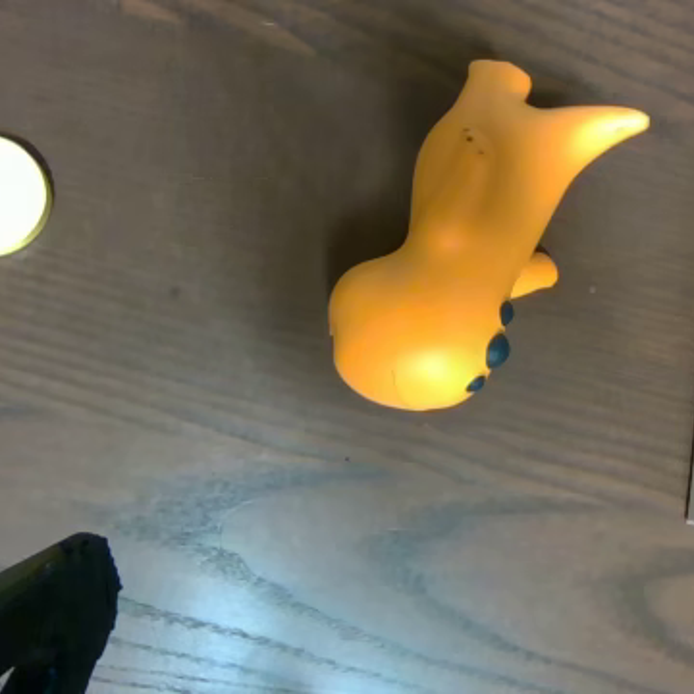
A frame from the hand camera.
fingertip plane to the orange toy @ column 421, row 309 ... 13 centimeters
